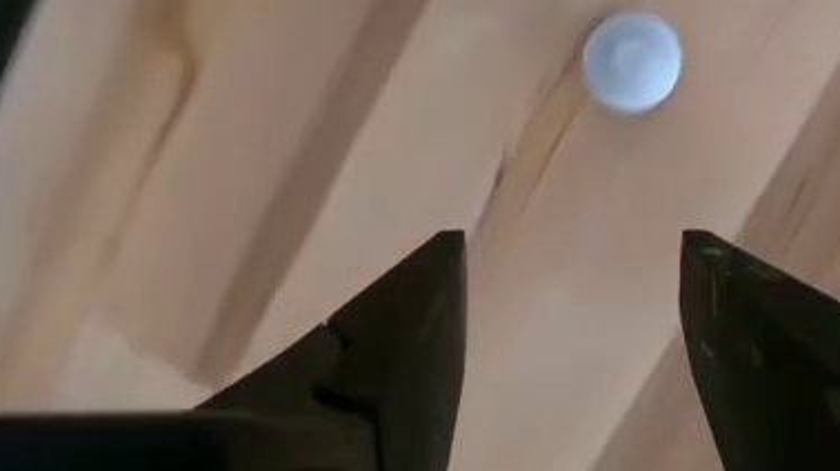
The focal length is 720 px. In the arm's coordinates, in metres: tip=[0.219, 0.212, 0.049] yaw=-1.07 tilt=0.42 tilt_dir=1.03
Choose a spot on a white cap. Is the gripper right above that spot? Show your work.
White cap: pixel (636, 85)
Where the gripper would land: (609, 217)
Error right in the image ≈ 0.007 m
Error up in the image ≈ 0.028 m
Image right, in the arm's axes = (cos(yaw), sin(yaw)) = (cos(-1.07), sin(-1.07)) = (0.480, -0.877)
Image up, in the arm's axes = (-sin(yaw), cos(yaw)) = (0.877, 0.480)
Move = error right × image right + error up × image up = 0.007 × (0.480, -0.877) + 0.028 × (0.877, 0.480) = (0.028, 0.007) m
Goal = tip + move = (0.219, 0.212) + (0.028, 0.007) = (0.247, 0.219) m
Distance to move = √(0.028² + 0.007²) = 0.029 m
Lined up (within 0.02 m)? 0.029 ≥ 0.02, so no
